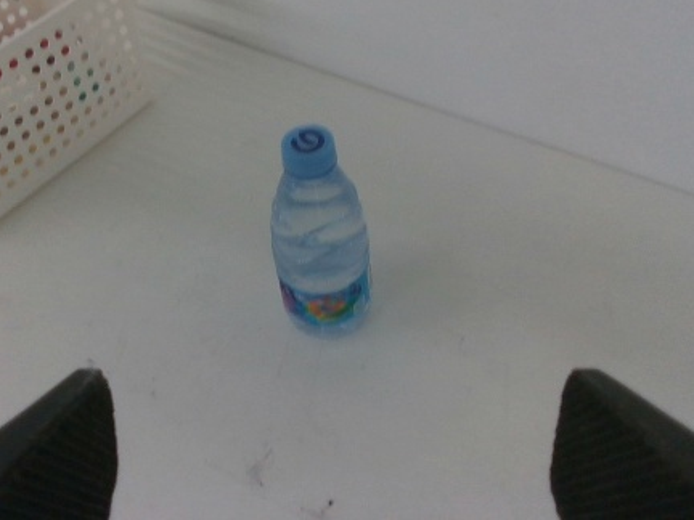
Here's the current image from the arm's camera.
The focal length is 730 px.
Q: Along the gripper's pointing direction, would the bottle at [318, 225] lie beyond a 65 cm advance?
A: No.
Q: Along the approach axis, how far is the blue cap at [307, 143] ahead of the jaws, in centimetres? Just the number.
A: 30.4
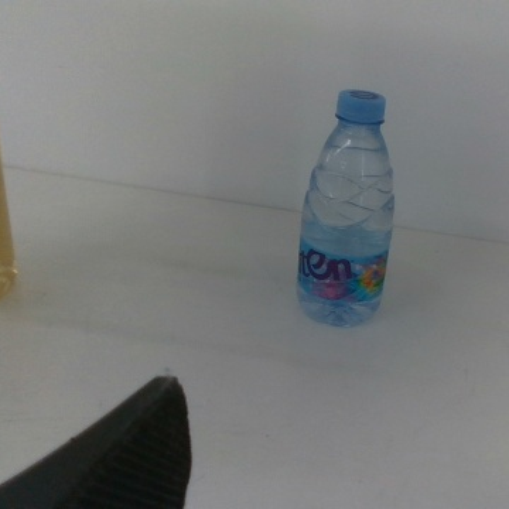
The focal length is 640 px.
Q: Along the gripper's pointing direction, would the bottle at [348, 202] lie beyond a 16 cm advance?
A: Yes.
Q: Along the approach axis, how far is the blue cap at [361, 105] ahead of the jaws, in centimetres? Just the number.
A: 30.6
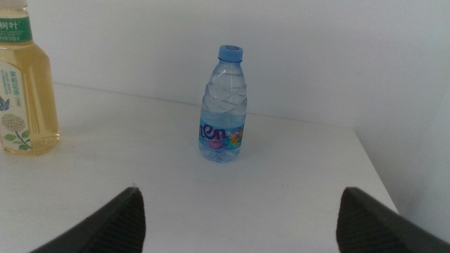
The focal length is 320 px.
Q: Along the gripper's pointing direction, would the bottle at [29, 120] lie beyond a 13 cm advance?
A: Yes.
Q: Along the approach axis, how far is the blue cap at [230, 52] ahead of the jaws, in centimetres? Just the number.
A: 30.6
